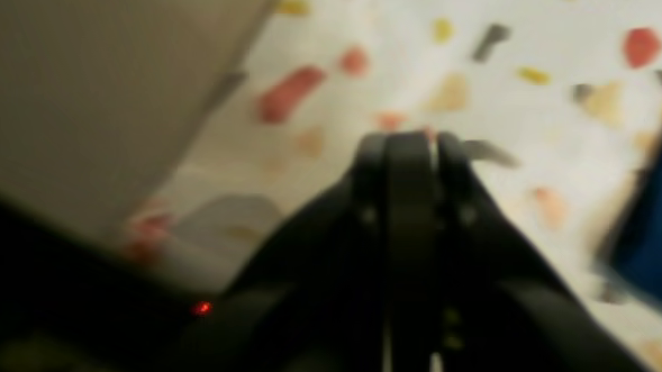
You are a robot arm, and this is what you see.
Give the depth of point 379,90 relative to the camera.
a. 5 centimetres
b. 8 centimetres
c. 18 centimetres
d. 12 centimetres

c.

Quick one: depth of point 551,39?
a. 10 centimetres
b. 19 centimetres

b.

Which is closer to where the photo was taken from, point 43,111 or point 216,342?
a. point 216,342
b. point 43,111

a.

how far away is point 132,114 from the camera in this shot
a. 32 centimetres
b. 19 centimetres

b.

Camera distance of point 569,323?
a. 15 centimetres
b. 7 centimetres
c. 32 centimetres

b.

